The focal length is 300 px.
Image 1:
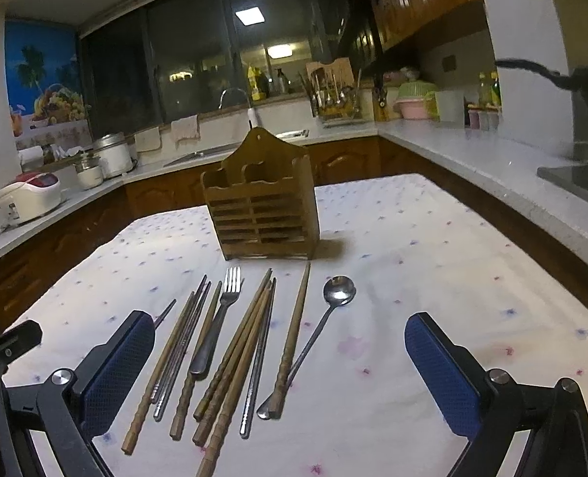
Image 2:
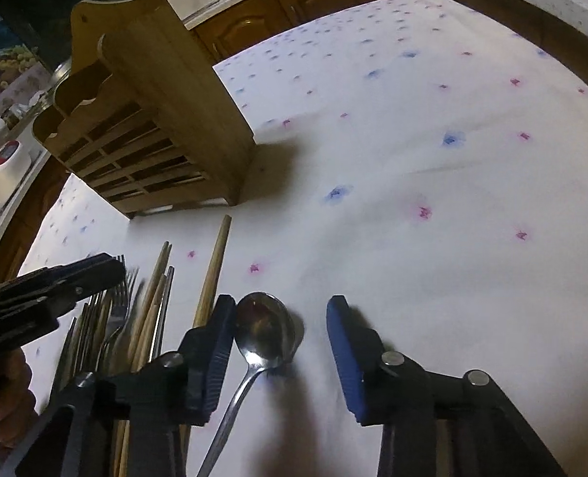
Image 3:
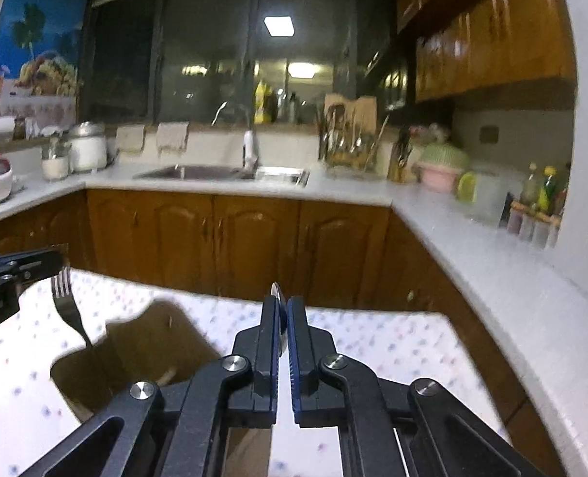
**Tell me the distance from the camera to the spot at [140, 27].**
151.7 centimetres

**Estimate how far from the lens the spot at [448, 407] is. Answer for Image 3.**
5.7 centimetres

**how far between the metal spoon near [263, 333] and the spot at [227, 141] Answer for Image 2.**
13.1 centimetres

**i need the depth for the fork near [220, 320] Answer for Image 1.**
31.1 centimetres

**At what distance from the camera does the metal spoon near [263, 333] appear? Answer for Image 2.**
11.7 centimetres

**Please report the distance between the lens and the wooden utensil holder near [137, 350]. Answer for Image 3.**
18.0 centimetres

